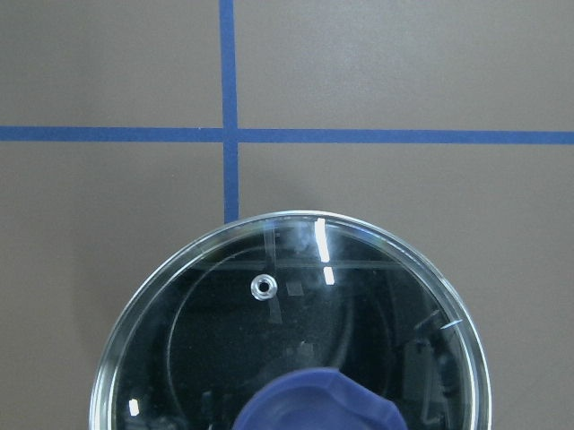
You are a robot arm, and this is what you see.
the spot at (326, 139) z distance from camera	30 cm.
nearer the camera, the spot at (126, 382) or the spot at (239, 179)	The spot at (126, 382).
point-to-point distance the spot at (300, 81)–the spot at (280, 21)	5 cm.
